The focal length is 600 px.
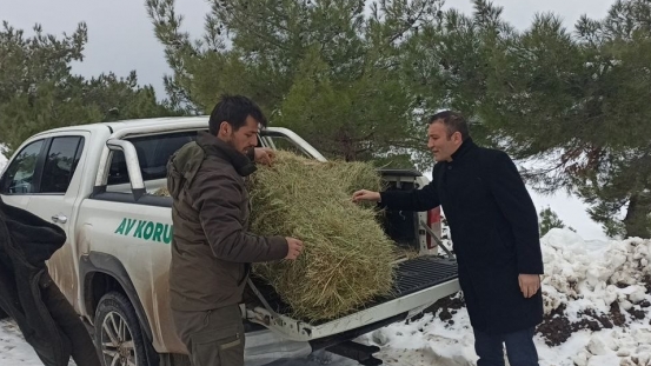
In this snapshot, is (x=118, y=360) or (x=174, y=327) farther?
(x=118, y=360)

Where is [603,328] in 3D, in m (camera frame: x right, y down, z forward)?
(2.30, 1.21, 4.93)

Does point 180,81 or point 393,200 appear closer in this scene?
point 393,200

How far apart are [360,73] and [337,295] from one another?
556cm

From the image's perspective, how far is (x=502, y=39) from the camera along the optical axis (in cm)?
746

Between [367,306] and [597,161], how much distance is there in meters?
7.25

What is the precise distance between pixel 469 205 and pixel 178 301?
1643 millimetres

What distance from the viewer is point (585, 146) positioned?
8247mm

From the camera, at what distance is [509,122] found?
759 centimetres

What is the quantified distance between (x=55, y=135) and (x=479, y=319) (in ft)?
12.2

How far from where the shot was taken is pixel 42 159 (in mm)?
5181

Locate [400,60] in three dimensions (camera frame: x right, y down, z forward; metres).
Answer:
(1.00, -1.62, 7.99)

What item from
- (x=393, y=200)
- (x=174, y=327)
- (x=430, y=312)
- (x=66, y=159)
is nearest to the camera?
(x=174, y=327)

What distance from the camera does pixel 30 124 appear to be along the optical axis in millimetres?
11521

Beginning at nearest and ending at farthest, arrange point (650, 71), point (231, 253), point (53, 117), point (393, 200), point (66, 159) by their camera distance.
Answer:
point (231, 253) → point (393, 200) → point (66, 159) → point (650, 71) → point (53, 117)

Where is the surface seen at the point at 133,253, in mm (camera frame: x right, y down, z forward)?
(-1153, 425, 3670)

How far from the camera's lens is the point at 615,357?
4498mm

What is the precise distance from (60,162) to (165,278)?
82.1 inches

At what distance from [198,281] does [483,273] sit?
5.13 ft

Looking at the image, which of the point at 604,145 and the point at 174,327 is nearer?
the point at 174,327

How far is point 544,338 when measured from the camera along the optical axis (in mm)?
4970

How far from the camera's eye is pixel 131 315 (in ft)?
12.5

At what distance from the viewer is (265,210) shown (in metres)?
3.30
